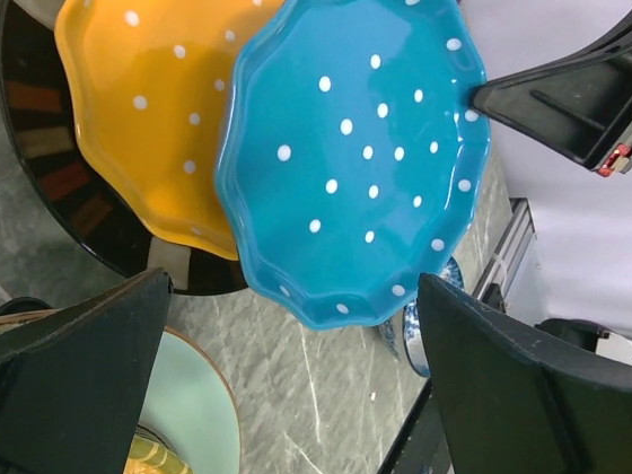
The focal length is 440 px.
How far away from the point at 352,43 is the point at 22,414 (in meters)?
0.214

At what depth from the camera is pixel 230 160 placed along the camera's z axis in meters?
0.189

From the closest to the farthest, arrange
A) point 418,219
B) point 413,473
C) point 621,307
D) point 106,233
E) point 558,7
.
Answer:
1. point 106,233
2. point 418,219
3. point 413,473
4. point 558,7
5. point 621,307

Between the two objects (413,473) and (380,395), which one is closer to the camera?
(380,395)

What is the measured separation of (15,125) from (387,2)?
0.189 meters

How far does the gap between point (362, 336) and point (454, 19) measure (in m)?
0.288

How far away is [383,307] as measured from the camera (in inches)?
10.80

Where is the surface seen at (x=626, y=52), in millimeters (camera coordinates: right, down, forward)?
(175, -104, 246)

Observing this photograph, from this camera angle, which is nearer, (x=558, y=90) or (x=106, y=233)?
(x=106, y=233)

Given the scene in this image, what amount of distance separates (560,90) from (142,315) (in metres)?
0.266

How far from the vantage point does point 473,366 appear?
9.8cm

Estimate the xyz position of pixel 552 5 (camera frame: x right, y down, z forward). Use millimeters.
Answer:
(305, -299, 561)

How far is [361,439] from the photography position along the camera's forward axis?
0.435 m

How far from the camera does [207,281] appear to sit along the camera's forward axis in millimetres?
256

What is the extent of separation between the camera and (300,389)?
14.56 inches

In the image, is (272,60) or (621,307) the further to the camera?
(621,307)

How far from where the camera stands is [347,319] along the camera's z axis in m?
0.254

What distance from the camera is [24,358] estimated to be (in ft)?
0.244

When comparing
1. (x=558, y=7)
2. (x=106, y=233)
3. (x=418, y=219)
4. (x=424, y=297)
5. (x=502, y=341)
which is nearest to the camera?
(x=502, y=341)

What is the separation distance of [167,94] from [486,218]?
0.531 metres

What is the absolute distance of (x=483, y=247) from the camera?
638 mm

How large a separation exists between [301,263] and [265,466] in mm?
194

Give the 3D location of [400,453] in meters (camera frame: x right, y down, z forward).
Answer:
(0.092, 0.237, 0.487)
